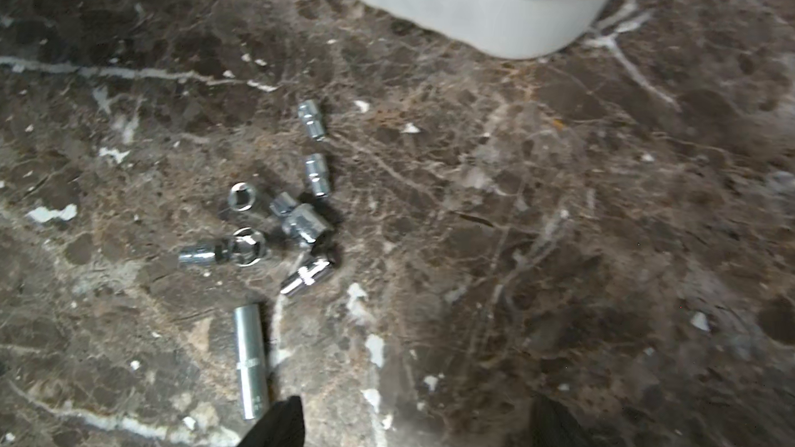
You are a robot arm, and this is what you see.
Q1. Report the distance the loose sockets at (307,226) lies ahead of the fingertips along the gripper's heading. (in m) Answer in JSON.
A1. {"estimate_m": 0.083}

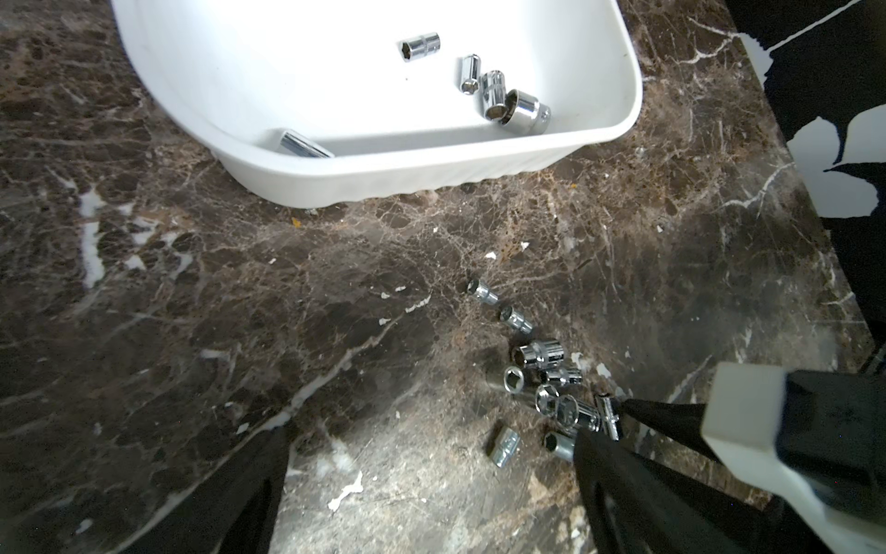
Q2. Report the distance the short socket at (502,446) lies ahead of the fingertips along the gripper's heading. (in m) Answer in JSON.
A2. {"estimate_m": 0.048}

